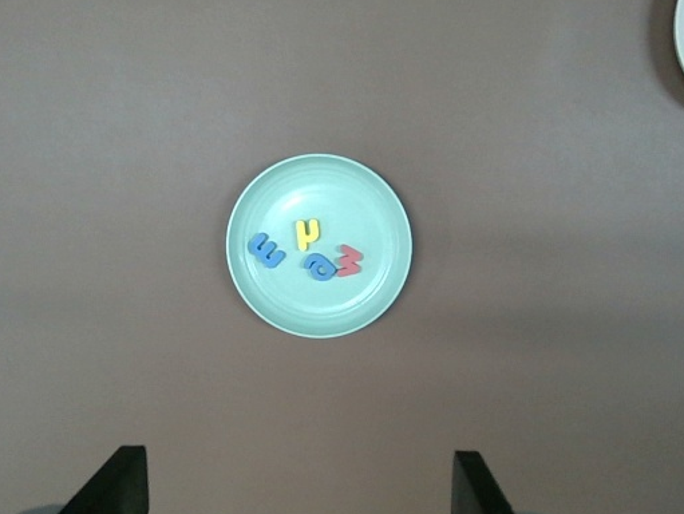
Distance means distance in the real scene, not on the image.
Q1. Please determine how far apart the spot at pixel x=627, y=178 and the spot at pixel x=433, y=178 are.
A1. The distance is about 21.3 cm.

Q2. How much distance separates the camera from the spot at pixel x=337, y=159?
A2. 54.6 cm, roughly.

Q3. What is the depth value of the spot at pixel x=311, y=154?
A3. It's 54.3 cm away.

Q4. From the camera, how far is the spot at pixel x=315, y=153?
A4. 57.2 cm, roughly.

Q5. Estimate how far from the lens the spot at pixel x=627, y=178 is.
A5. It's 57.5 cm away.

